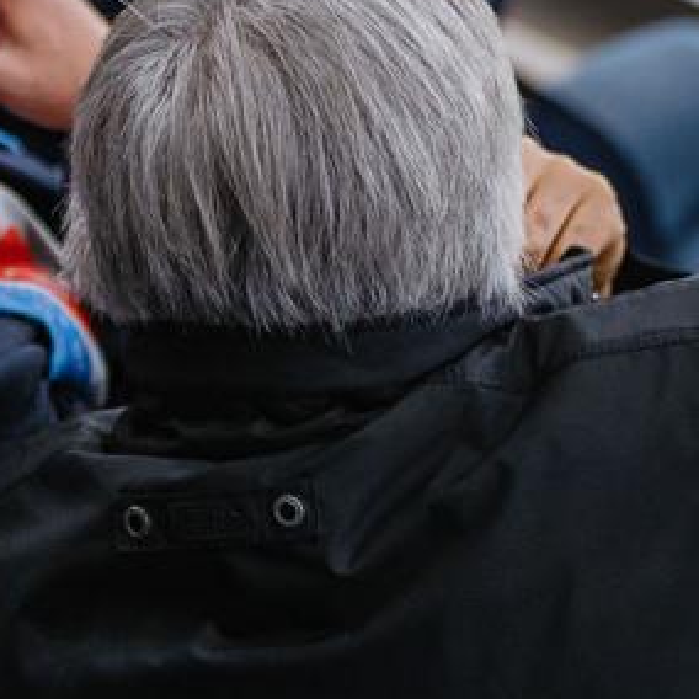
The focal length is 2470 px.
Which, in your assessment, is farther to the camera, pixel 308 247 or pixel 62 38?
pixel 62 38

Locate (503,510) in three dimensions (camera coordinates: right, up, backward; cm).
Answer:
(7, -7, -115)

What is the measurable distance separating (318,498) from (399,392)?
7 cm

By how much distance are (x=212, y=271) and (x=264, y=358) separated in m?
0.05

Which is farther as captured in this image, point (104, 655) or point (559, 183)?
point (559, 183)

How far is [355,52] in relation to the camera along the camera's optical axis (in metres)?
1.16

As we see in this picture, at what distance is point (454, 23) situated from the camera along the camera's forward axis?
1.19 meters

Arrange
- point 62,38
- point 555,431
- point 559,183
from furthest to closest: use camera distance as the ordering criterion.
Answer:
point 62,38 > point 559,183 > point 555,431

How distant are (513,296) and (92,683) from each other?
0.28m

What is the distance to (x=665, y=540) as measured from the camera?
115 centimetres

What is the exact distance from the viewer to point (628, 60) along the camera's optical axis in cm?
261

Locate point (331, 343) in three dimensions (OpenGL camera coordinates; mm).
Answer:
(-9, 3, -1176)

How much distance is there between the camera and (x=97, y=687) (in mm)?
1235

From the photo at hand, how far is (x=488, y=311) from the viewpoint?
119 cm

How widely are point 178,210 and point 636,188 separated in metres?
1.32

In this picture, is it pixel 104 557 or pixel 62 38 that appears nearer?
pixel 104 557

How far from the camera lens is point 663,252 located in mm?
2444

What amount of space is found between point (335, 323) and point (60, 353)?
38cm

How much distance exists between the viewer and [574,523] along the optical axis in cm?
115

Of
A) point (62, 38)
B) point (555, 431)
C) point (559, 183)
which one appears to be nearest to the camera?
point (555, 431)

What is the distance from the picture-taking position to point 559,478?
1151mm

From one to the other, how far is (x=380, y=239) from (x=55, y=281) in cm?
53

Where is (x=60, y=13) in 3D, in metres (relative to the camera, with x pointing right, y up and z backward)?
(-0.22, 0.25, -1.86)
